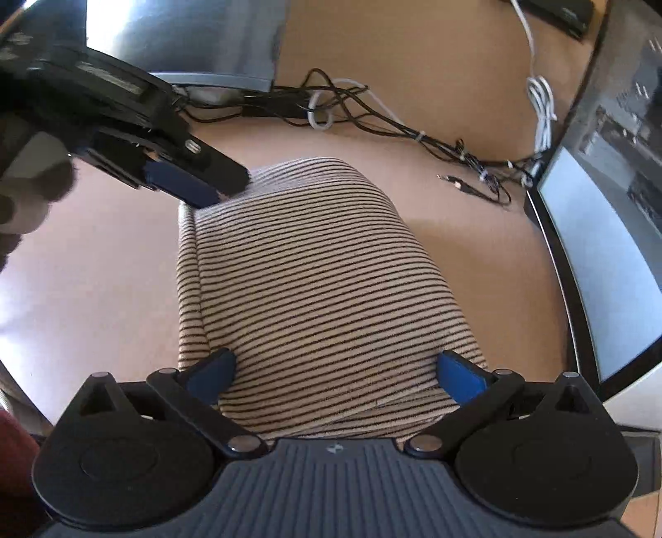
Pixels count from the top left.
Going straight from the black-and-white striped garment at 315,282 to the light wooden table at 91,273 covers 21.1 cm.
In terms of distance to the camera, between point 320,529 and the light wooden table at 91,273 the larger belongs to the light wooden table at 91,273.
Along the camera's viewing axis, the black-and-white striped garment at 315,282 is 14.7 cm out.
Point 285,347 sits 12.9 cm from the camera.
